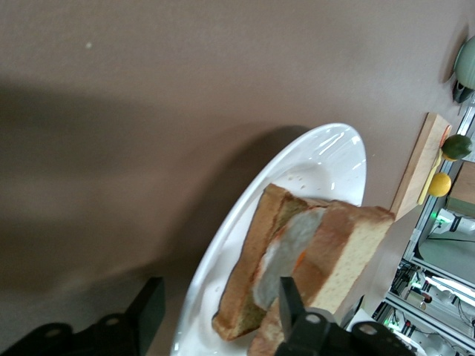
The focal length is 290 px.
My fingers vs the plate at column 322, row 165: how far apart, left to right? Reply in plain English.
Seen from the wrist camera, the plate at column 322, row 165 is offset from the fingertips by 0.072m right.
How much distance separates the camera from the plate at column 322, row 165? Reply in plain English.
The plate at column 322, row 165 sits 0.216m from the camera.
Please tell me how far I should go up or down in the tool frame to center on the plate at column 322, row 165. Reply in plain English.
From the hand camera's perspective, the plate at column 322, row 165 is offset from the gripper centerline by 0.070m up.
